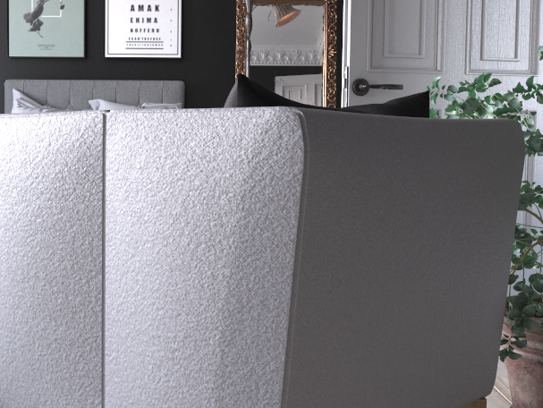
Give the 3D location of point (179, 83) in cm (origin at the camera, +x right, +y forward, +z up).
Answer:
(-90, 770, 118)

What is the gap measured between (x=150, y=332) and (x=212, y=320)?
4.9 inches

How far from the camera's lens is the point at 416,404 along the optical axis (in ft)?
4.38

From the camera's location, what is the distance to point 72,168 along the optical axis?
126 centimetres

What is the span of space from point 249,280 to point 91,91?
693 centimetres

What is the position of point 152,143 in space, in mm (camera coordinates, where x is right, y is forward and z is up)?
(-174, 1152, 89)

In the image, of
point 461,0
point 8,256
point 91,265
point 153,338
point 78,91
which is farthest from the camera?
point 78,91

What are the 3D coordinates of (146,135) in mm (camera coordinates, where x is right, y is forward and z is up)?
(-185, 1161, 101)

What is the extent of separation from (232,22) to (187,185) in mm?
6947

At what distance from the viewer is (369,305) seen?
3.74ft

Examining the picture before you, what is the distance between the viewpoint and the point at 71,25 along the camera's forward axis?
7.72 m

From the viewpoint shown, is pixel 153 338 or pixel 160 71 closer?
pixel 153 338

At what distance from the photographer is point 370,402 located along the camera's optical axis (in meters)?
1.20

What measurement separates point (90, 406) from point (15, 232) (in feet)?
1.05

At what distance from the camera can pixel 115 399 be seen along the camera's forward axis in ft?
4.06

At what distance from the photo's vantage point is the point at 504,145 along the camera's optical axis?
1467 mm

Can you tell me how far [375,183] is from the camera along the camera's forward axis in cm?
112

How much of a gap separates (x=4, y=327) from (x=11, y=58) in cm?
695

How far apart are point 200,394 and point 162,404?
0.27 feet

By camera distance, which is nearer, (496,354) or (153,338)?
(153,338)

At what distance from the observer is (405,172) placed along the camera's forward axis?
3.87ft

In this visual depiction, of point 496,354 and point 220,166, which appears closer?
point 220,166

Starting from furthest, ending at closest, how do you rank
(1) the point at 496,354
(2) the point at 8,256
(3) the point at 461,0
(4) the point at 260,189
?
(3) the point at 461,0 → (1) the point at 496,354 → (2) the point at 8,256 → (4) the point at 260,189
